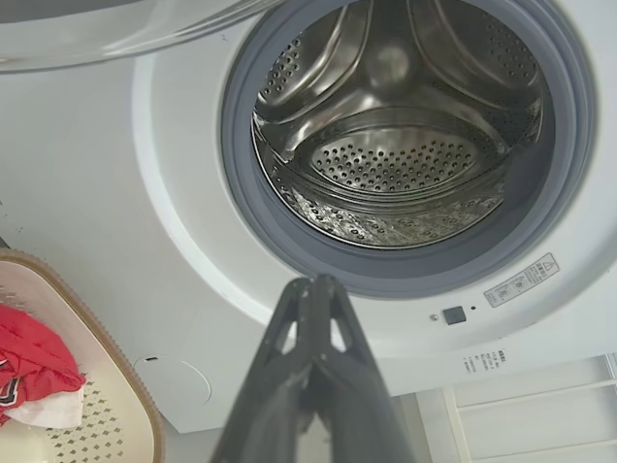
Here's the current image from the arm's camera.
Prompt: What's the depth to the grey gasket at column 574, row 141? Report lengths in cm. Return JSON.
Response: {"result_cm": 43}

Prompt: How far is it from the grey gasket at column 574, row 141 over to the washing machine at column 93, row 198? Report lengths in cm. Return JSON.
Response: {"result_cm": 48}

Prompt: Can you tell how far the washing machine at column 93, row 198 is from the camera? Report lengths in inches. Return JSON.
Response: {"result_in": 20}

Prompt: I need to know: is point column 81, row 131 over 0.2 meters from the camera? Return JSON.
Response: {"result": true}

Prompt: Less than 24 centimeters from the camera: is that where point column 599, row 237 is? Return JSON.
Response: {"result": false}

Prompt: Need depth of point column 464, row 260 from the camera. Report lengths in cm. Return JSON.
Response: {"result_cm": 52}

